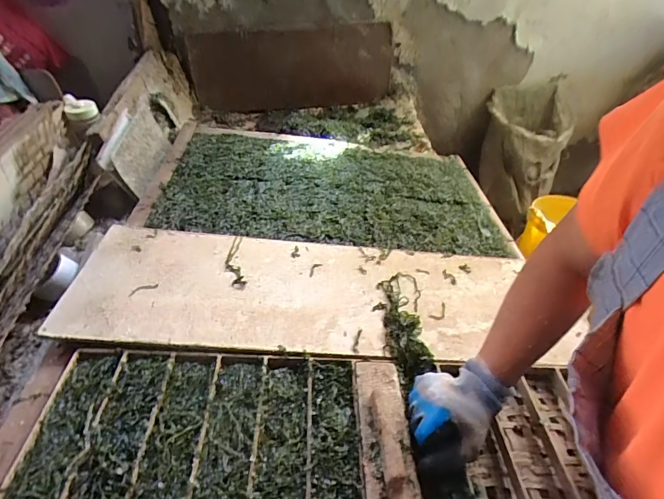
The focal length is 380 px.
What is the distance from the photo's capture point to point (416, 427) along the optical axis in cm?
43.4

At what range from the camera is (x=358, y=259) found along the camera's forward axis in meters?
0.685

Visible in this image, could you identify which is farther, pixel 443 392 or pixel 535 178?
pixel 535 178

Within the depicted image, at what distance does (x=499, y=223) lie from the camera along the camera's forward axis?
86.6 cm

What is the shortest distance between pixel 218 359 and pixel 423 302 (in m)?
0.329

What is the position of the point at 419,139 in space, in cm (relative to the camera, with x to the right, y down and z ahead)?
(31.0, -39.1, 134.4)

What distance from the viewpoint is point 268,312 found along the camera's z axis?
0.563m

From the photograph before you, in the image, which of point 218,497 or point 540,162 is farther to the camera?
point 540,162

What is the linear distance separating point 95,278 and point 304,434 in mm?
375

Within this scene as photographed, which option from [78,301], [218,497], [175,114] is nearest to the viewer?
[218,497]

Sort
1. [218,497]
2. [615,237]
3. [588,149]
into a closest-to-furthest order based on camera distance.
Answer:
[615,237] → [218,497] → [588,149]

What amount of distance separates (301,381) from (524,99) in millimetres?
1710

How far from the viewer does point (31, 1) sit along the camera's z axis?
108.2 centimetres

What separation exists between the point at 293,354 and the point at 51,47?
1.345m

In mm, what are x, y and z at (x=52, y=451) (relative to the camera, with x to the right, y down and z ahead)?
(-293, 212, 398)

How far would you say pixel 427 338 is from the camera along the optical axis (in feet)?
1.848

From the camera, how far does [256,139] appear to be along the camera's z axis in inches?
39.28

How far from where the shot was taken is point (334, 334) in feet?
1.807

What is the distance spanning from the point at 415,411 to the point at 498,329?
138 mm

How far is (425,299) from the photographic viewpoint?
2.064ft

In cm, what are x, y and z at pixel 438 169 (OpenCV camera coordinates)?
(28.9, -21.8, 103.0)

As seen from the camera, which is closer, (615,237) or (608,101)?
(615,237)

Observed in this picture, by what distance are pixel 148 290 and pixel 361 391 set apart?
0.340 metres
